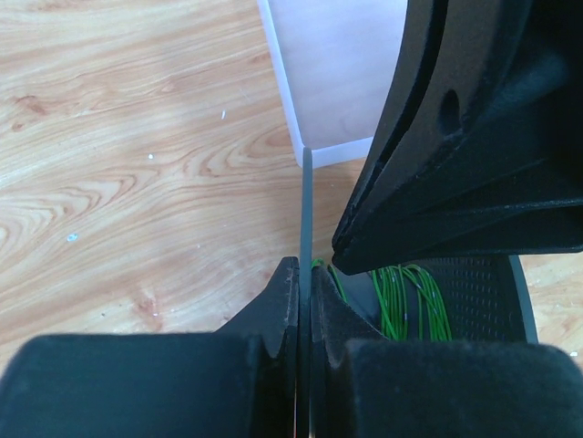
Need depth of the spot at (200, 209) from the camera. 30 cm
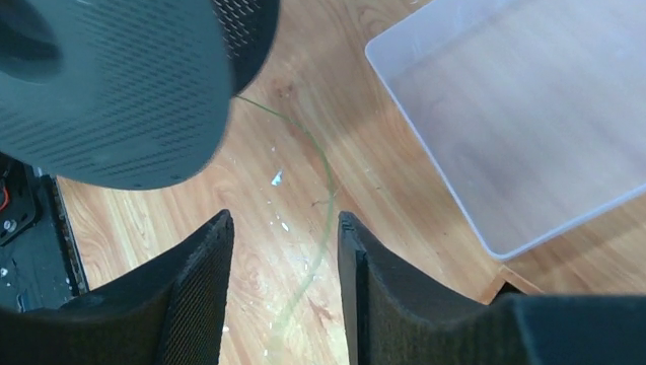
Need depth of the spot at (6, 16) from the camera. 18 cm
